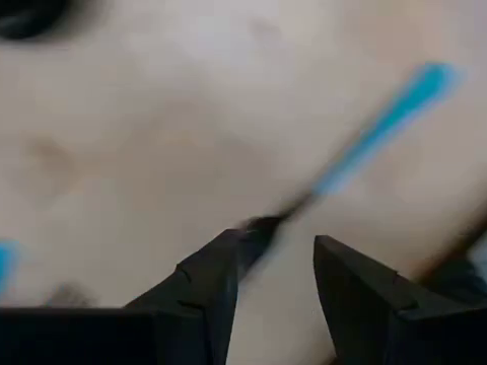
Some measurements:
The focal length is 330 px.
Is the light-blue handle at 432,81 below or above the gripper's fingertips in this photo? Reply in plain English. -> The light-blue handle at 432,81 appears above the gripper's fingertips in the photo.
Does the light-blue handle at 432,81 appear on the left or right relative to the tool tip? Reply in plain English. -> To grasp the light-blue handle at 432,81, the jaws have to slide right.
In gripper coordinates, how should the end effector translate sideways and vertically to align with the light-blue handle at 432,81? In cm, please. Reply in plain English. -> In the tool frame, pointing the fingers straight at the light-blue handle at 432,81 calls for a shift of 10.4 centimetres to the right and 4.5 centimetres up.
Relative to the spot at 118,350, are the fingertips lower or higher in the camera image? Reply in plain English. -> The fingertips are higher in the camera image.
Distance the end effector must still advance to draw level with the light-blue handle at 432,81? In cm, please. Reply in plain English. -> Along the tool axis, the light-blue handle at 432,81 sits beyond the tool tip by 11.8 centimetres.
